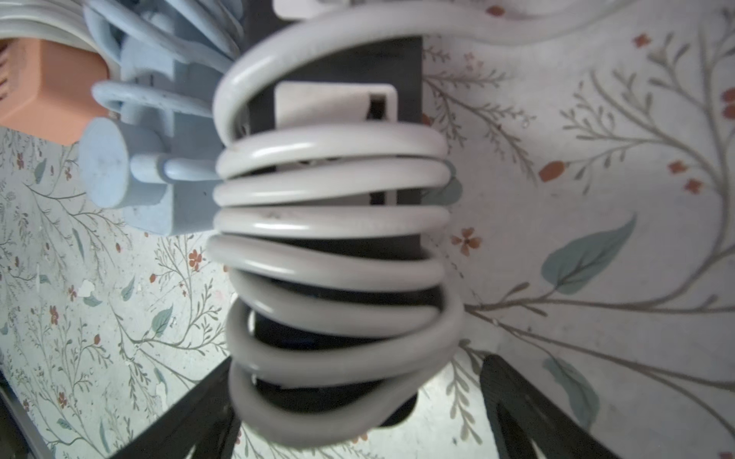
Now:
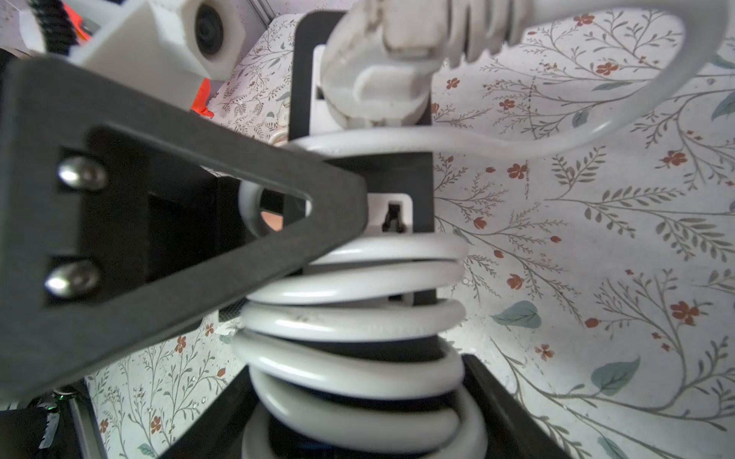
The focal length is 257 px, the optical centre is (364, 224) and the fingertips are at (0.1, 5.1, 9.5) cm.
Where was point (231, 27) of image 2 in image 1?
out of view
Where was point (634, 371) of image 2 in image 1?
[620, 244]
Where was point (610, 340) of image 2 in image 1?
[582, 197]
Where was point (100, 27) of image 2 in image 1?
out of view
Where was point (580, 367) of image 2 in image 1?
[525, 255]
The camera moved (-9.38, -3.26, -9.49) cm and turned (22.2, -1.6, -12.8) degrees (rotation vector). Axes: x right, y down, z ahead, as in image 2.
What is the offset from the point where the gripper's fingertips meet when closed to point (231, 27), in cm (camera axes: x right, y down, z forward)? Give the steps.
Same point in image 1: out of view, so can't triangulate
Estimated depth ≈ 10.9 cm
Right of the camera ≈ -5.7 cm
Down from the camera ≈ -7.8 cm
From the fingertips = (right, down, depth) − fingertips = (-5.7, -7.8, 10.9) − (0.1, 5.1, 9.5) = (-5.8, -12.9, 1.4) cm
Between the fingers? no
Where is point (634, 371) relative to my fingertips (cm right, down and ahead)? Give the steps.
Same point in image 1: (620, 244)
Lens distortion: small, but non-square pixels can throw off triangulation
Estimated depth ≈ 16.7 cm
Right of the camera ≈ 17.6 cm
Down from the camera ≈ 8.9 cm
From the fingertips = (right, down, depth) − fingertips = (17.6, 8.9, 16.7) − (0.1, 5.1, 9.5) = (17.5, 3.8, 7.2) cm
Between the fingers? no
